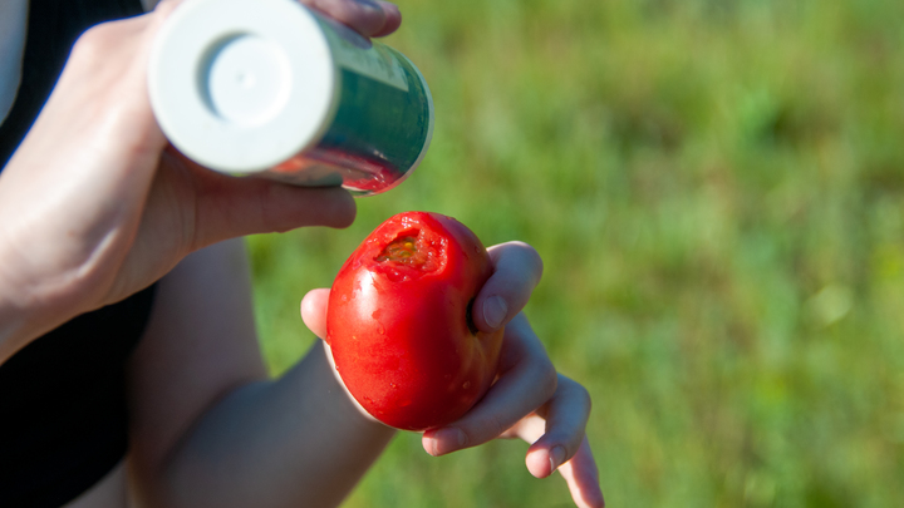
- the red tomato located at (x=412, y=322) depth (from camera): 46.6 centimeters
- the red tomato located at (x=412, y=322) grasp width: 6.6 centimeters
